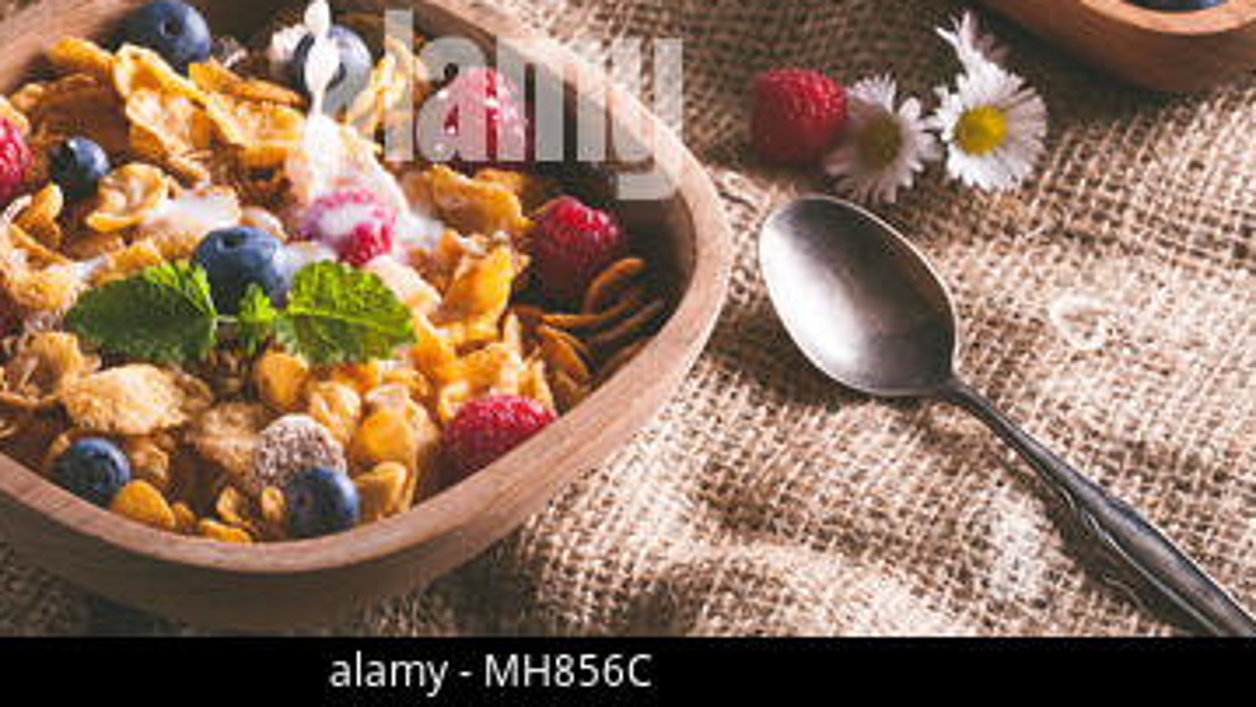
Q1. How far away does the silver spoon sit from the point where this was shot? (Unit: inches) Tell me briefly.
A1. 20.9 inches from the camera.

Q2. What is the longest measurement of the green mint sprig at (x=194, y=320)? (Unit: inches) Tell me briefly.
A2. I make the green mint sprig at (x=194, y=320) about 2.3 inches.

Q3. What distance separates the silver spoon at (x=918, y=351) from the green mint sprig at (x=194, y=320)? (Unit: inches) Tell me briefly.
A3. About 5.6 inches apart.

Q4. Depth estimate for the green mint sprig at (x=194, y=320), please. (Unit: inches) Tell me briefly.
A4. About 18.7 inches.

